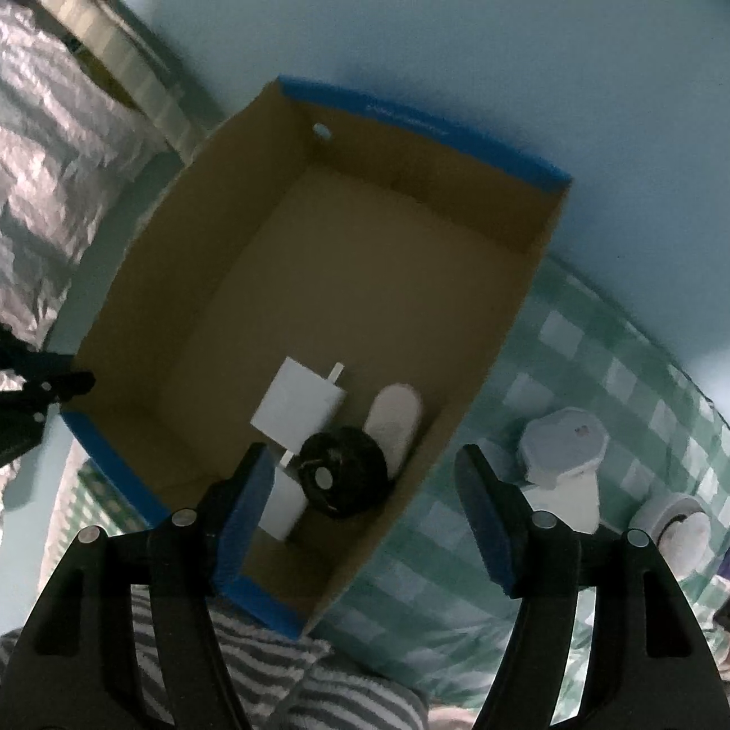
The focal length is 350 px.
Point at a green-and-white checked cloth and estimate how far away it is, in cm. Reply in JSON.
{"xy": [423, 614], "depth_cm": 24.0}
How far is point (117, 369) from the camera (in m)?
0.225
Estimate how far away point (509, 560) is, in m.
0.064
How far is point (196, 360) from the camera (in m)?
0.292
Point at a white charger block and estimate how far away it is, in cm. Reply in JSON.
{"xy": [301, 401], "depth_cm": 24.6}
